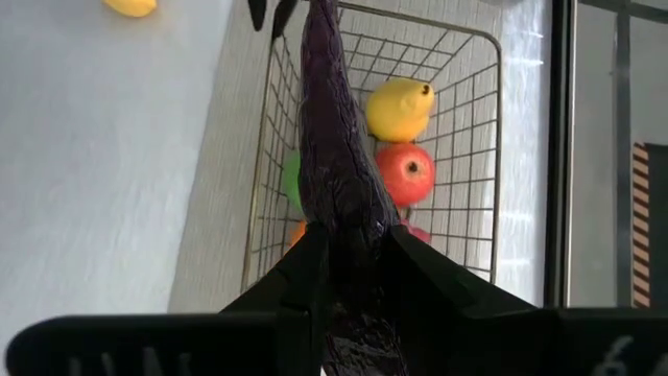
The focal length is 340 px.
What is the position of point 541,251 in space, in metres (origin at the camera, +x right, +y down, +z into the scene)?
(0.281, 0.089, 0.452)

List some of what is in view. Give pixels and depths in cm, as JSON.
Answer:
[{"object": "long purple eggplant", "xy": [336, 146], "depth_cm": 10.3}]

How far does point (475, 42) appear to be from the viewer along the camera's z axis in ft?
1.525

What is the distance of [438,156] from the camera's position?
0.441 metres

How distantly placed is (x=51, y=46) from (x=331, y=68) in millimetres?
430

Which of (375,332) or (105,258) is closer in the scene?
(375,332)

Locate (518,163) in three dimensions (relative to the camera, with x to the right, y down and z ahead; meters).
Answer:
(0.254, -0.029, 0.459)

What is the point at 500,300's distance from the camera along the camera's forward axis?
0.199ft

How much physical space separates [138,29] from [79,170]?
0.176 m

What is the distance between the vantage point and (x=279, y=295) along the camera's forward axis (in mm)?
63

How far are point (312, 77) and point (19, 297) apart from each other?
0.428 metres

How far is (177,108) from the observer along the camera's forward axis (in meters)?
0.394

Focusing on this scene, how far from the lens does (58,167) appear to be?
1.205 ft

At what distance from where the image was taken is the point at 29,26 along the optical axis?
1.230 feet

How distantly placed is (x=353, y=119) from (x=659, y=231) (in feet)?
5.610

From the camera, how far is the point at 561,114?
1.529 ft

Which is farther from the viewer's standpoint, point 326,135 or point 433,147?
point 433,147
